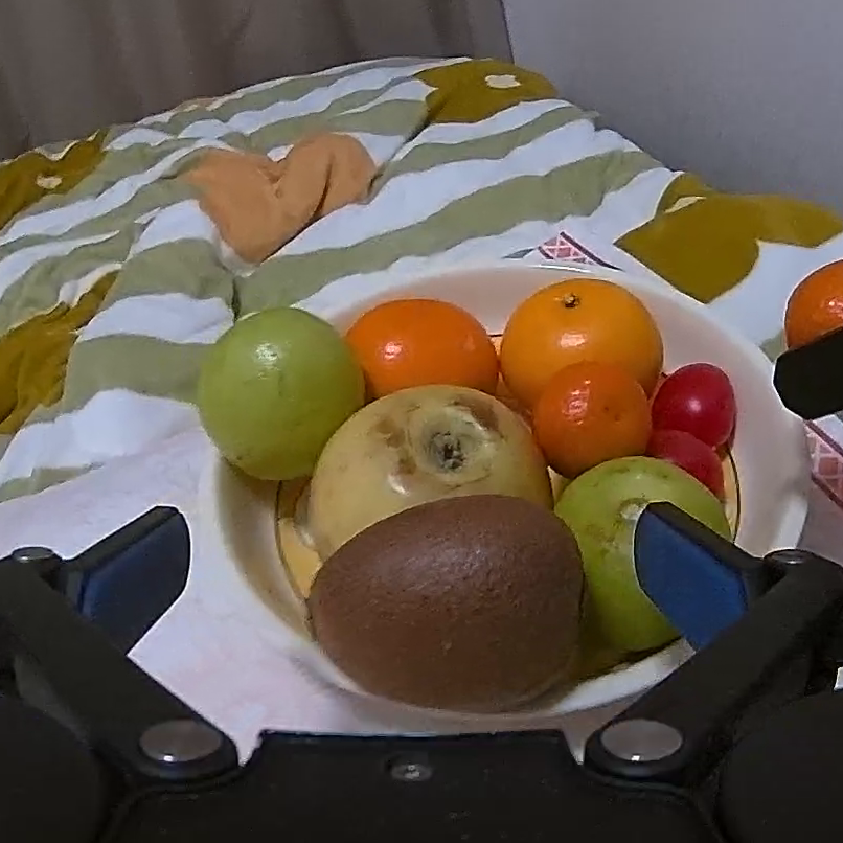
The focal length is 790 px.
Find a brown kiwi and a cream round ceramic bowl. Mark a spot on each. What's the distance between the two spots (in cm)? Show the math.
Brown kiwi: at (449, 604), depth ≈ 15.9 cm
Cream round ceramic bowl: at (768, 452), depth ≈ 24.1 cm
Gap in the image plane ≈ 11.3 cm
Depth gap = 24.1 - 15.9 = 8.2 cm
Distance = sqrt(gap in the image plane^2 + depth gap^2) = sqrt(11.3^2 + 8.2^2) = 14.0 cm
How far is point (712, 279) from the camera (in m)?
0.511
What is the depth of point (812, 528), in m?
0.240
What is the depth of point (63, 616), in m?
0.085
